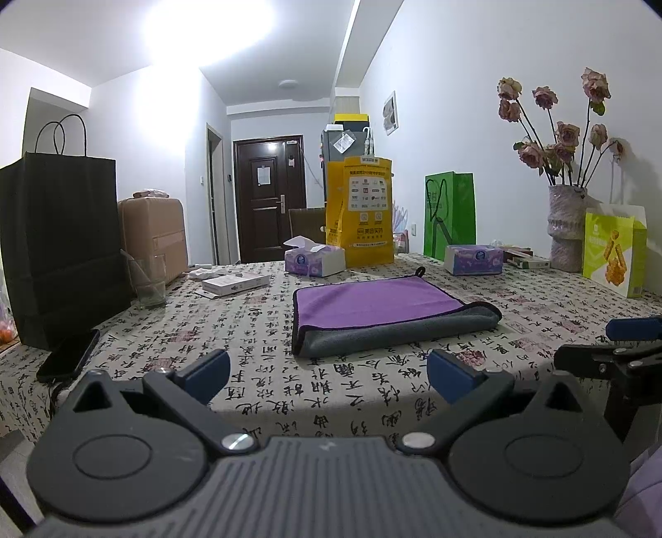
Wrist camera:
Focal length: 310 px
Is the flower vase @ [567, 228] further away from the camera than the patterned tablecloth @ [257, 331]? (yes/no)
Yes

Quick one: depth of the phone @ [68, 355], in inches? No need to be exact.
12 inches

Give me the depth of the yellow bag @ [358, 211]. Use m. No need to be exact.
0.80 meters

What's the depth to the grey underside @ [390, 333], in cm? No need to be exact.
37 centimeters

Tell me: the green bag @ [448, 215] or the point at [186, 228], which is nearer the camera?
The green bag @ [448, 215]

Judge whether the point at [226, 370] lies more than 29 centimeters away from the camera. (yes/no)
No

